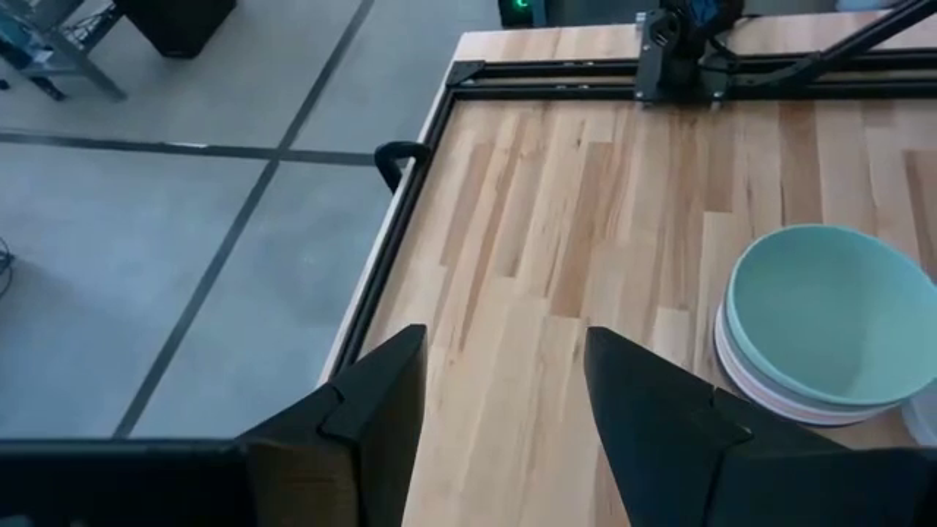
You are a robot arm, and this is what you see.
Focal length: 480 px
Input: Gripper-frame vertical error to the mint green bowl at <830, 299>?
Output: down by 4.5 inches
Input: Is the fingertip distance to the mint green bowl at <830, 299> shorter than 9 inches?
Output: no
